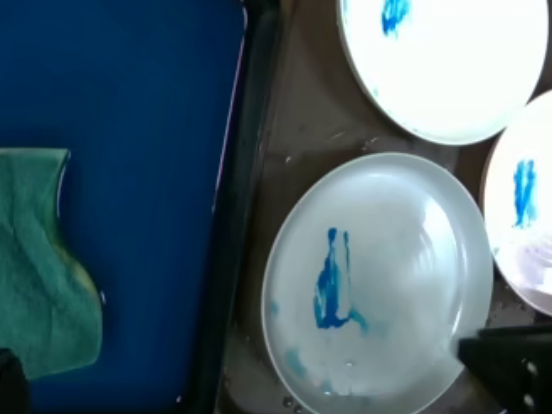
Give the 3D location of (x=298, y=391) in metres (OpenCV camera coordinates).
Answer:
(0.015, 0.119, 0.358)

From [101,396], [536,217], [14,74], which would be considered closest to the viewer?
[14,74]

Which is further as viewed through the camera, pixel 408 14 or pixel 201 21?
pixel 408 14

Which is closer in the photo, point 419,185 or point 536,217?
point 419,185

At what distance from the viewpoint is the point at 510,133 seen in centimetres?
40.1

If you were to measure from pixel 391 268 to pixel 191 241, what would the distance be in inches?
5.78

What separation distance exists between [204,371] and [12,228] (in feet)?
0.437

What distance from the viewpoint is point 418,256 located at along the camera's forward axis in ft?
1.299

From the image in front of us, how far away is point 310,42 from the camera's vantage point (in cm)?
34.9

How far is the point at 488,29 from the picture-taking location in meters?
0.401

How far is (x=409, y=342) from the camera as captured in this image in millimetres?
401

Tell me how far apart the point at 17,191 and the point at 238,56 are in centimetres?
14.5

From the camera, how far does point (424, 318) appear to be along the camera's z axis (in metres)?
0.404

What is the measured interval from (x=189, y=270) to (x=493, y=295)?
249 millimetres

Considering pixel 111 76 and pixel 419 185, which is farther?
pixel 419 185

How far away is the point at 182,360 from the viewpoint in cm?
33.3

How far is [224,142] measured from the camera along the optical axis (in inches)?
13.02

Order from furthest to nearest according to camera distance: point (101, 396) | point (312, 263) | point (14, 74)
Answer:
point (312, 263), point (101, 396), point (14, 74)

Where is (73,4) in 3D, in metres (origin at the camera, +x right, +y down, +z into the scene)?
(-0.108, -0.109, 0.292)

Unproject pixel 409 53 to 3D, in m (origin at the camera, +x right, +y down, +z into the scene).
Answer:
(0.094, -0.109, 0.377)

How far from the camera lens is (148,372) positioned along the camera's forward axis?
32.6 cm

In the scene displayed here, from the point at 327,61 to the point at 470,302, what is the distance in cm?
21.0

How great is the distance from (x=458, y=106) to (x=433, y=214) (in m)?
0.081
